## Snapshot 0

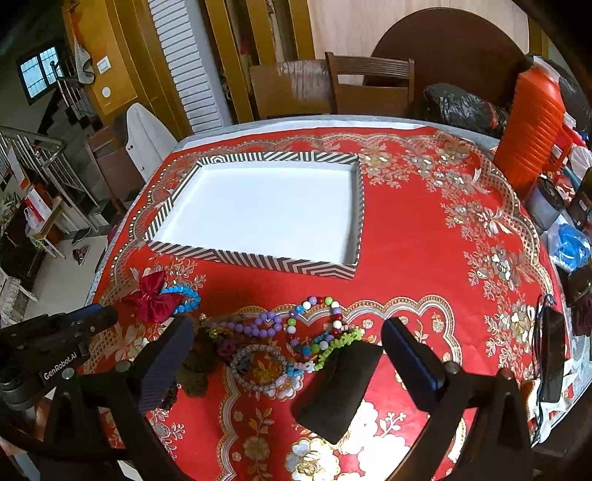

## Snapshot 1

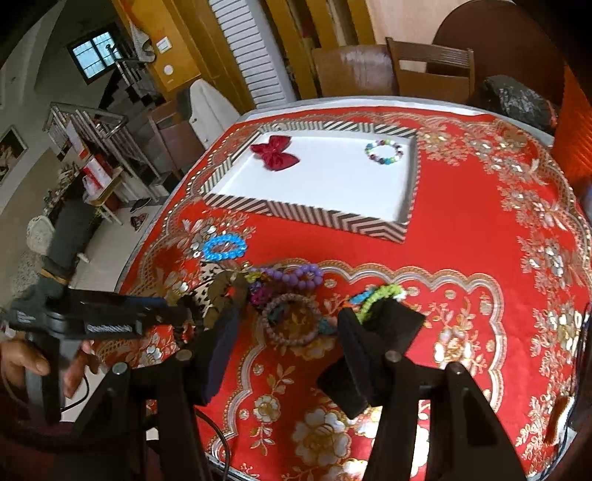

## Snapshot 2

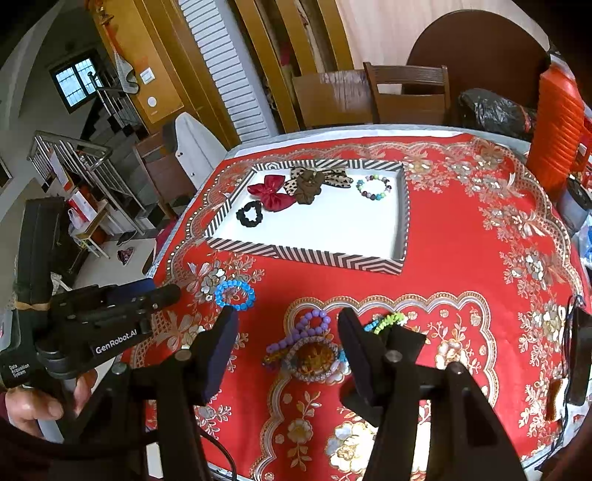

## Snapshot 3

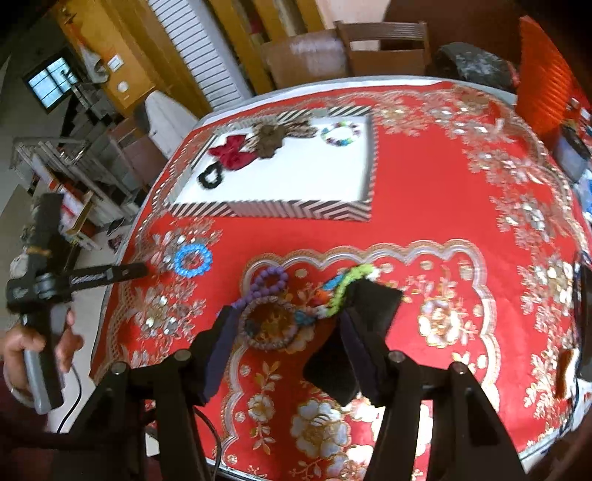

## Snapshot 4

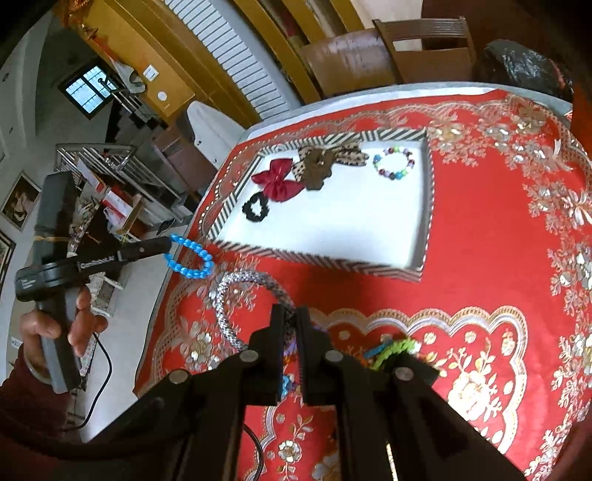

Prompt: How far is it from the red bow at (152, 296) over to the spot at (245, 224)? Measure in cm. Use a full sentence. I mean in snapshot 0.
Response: A straight line from the red bow at (152, 296) to the spot at (245, 224) would be 17.8 cm long.

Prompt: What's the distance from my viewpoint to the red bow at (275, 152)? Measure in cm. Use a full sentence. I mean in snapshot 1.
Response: Measured from the camera, the red bow at (275, 152) is 38.9 cm away.

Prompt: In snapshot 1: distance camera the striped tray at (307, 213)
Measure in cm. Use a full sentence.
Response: The z-distance from the camera to the striped tray at (307, 213) is 27.3 cm.

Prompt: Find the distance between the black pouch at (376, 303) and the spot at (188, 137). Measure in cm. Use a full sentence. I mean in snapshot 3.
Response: The 3D distance between the black pouch at (376, 303) and the spot at (188, 137) comes to 66.7 cm.

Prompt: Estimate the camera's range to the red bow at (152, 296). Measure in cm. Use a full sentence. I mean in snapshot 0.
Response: The distance between the lens and the red bow at (152, 296) is 26.6 cm.

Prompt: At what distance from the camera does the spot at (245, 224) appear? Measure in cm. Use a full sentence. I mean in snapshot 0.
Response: Seen from the camera, the spot at (245, 224) lies at a depth of 34.8 cm.

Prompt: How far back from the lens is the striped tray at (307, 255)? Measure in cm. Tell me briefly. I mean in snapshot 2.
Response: The striped tray at (307, 255) sits 31.2 cm from the camera.

